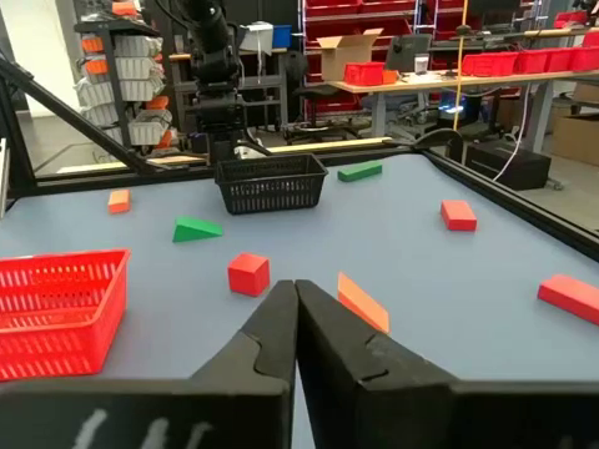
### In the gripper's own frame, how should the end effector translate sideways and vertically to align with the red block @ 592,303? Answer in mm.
Go 254 mm to the right and 110 mm down.

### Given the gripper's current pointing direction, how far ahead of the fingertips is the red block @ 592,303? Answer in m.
Something like 0.176 m.

